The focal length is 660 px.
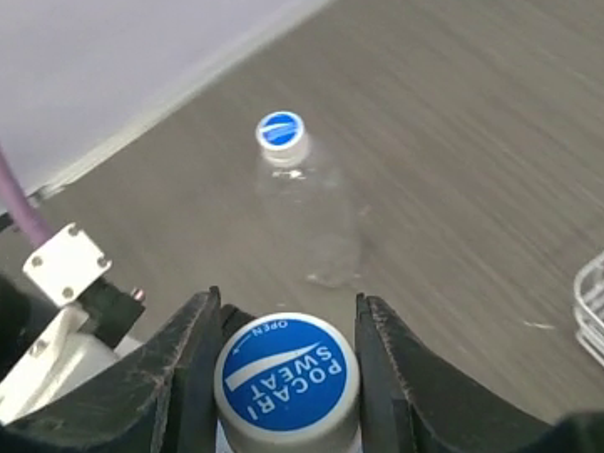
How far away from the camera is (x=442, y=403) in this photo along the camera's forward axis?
8.4cm

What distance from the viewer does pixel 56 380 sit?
0.603 feet

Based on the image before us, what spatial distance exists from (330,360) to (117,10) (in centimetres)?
64.1

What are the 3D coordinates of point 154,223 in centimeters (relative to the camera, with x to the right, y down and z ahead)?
(-15.0, -0.3, 66.8)

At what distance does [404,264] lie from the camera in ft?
1.928

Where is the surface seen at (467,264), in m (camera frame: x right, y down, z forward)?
(0.145, 0.034, 0.575)

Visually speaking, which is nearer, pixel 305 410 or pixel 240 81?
pixel 305 410

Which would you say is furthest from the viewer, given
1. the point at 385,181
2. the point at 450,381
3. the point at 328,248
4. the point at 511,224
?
the point at 385,181

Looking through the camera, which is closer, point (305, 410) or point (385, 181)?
point (305, 410)

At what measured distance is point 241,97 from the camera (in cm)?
72.1

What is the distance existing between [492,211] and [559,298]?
98 millimetres

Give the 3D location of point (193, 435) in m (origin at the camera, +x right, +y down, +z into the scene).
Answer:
(-0.017, 0.033, 0.103)

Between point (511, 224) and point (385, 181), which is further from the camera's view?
point (385, 181)

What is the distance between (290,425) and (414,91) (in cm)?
59.1

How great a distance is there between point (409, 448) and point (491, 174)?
22.06 inches

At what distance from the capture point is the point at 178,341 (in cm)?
11.0

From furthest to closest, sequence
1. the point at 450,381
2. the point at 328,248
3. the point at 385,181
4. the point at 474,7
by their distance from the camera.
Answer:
the point at 474,7 → the point at 385,181 → the point at 328,248 → the point at 450,381

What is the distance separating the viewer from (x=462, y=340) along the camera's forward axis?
1.788 feet

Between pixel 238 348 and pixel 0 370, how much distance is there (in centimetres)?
16.4

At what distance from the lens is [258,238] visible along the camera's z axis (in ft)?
2.078

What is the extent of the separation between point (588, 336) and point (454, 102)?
10.47 inches

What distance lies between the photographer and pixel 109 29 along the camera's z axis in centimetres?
69.6

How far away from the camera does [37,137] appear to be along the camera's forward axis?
28.95 inches
